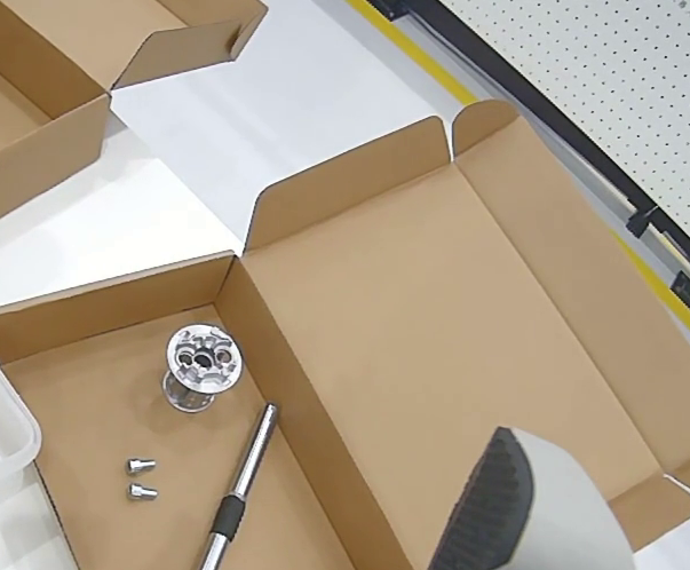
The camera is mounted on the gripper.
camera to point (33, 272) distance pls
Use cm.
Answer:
42.9 cm
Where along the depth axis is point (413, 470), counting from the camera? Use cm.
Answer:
41.0 cm
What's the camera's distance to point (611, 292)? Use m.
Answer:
0.500 m
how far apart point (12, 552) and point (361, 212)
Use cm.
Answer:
38.0 cm
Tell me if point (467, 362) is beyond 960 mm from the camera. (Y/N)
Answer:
N
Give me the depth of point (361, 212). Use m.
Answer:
0.497 m
